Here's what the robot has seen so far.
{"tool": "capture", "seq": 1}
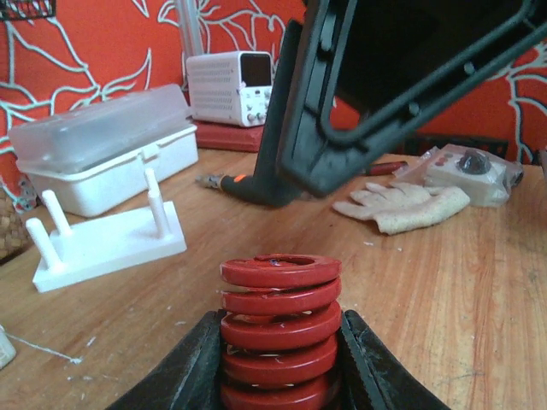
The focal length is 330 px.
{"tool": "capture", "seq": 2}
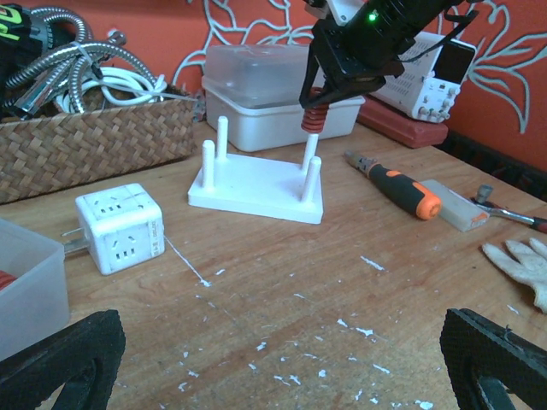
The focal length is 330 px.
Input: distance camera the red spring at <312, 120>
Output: 42.4 cm.
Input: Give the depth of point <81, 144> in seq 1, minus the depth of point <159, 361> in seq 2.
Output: 22.0 cm.
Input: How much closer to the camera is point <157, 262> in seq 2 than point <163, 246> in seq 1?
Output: 6.8 cm.
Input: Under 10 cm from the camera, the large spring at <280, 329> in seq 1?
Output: Yep.
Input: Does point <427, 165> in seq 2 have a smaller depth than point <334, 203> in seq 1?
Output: Nope.
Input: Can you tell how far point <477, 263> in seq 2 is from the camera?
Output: 37.5 cm.
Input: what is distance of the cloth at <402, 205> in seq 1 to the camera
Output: 41.5 cm.
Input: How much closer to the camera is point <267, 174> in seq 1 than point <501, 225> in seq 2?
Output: 32.3 cm.
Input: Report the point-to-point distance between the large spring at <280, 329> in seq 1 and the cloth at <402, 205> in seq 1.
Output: 38.3 cm.
